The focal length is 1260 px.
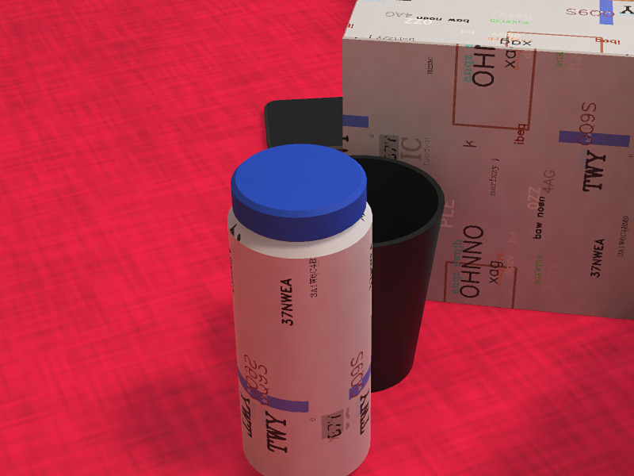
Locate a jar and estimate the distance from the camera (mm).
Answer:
(302, 309), 519 mm

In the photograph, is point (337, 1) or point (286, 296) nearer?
point (286, 296)

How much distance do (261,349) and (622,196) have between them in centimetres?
21.6

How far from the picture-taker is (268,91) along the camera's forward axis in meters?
0.904

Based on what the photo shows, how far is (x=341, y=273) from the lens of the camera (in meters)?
0.515

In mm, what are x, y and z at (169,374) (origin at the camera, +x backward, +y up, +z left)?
(-652, -70, 76)

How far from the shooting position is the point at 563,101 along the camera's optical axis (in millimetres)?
615

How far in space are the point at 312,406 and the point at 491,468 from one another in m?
0.100

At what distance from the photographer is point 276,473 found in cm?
57.6

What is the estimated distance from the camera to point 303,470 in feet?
1.873

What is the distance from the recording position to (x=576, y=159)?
2.072 ft

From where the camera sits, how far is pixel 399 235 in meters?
0.646

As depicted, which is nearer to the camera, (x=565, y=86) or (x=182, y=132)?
(x=565, y=86)

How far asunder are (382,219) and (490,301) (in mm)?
86

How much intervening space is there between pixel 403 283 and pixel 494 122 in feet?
0.323

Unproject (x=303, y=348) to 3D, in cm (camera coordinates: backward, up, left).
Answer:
(-53.0, -4.6, 0.5)

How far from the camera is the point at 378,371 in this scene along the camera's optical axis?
628mm

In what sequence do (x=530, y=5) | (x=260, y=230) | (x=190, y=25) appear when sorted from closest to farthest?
(x=260, y=230) < (x=530, y=5) < (x=190, y=25)
